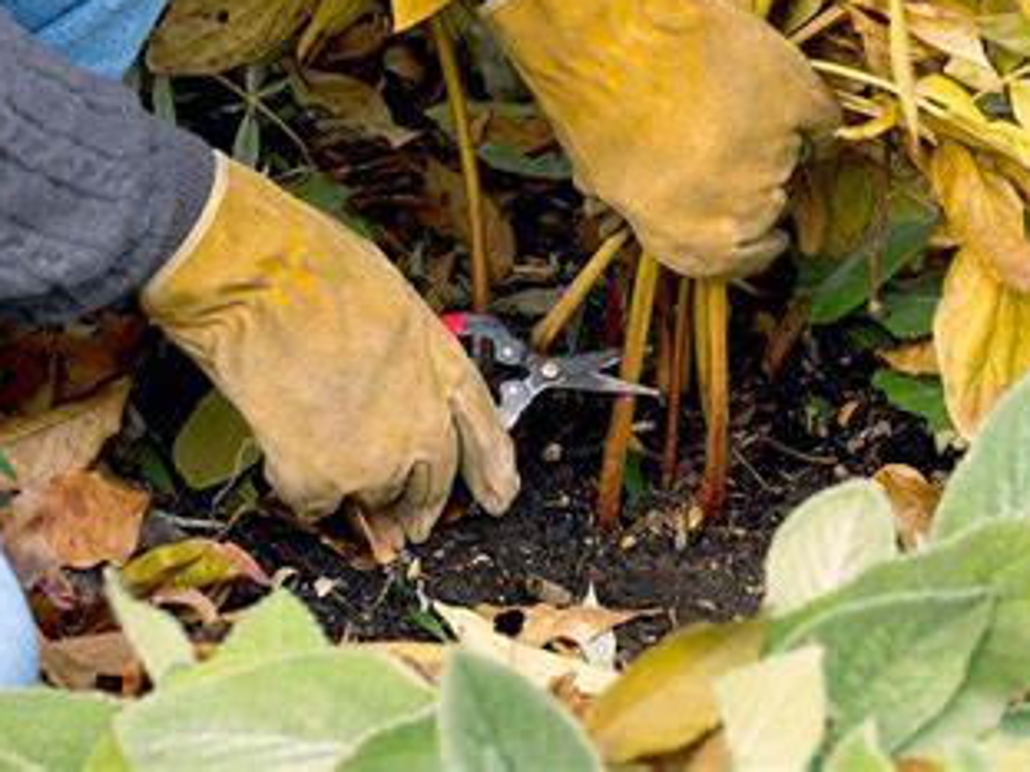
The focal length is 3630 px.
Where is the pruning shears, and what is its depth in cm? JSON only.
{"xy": [538, 366], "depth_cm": 185.1}
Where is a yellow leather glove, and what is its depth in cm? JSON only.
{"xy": [329, 362], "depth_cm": 177.4}
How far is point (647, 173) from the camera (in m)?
1.771
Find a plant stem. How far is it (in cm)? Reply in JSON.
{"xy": [465, 160], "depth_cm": 189.6}
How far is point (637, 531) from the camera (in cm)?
190.6
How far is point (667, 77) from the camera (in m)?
1.750
